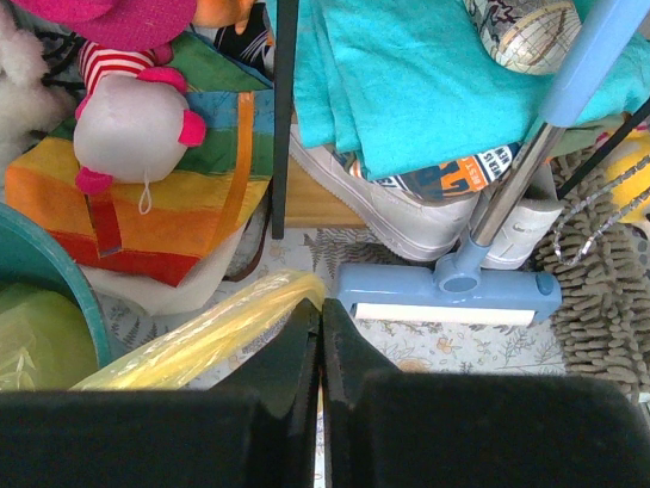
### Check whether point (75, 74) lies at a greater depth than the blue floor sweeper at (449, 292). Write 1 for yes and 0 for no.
1

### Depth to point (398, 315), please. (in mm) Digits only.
471

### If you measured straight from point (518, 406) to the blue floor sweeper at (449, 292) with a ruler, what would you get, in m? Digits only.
0.430

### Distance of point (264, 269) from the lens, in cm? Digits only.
50.7

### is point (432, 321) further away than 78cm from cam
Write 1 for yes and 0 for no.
0

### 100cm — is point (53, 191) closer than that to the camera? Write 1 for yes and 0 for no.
1

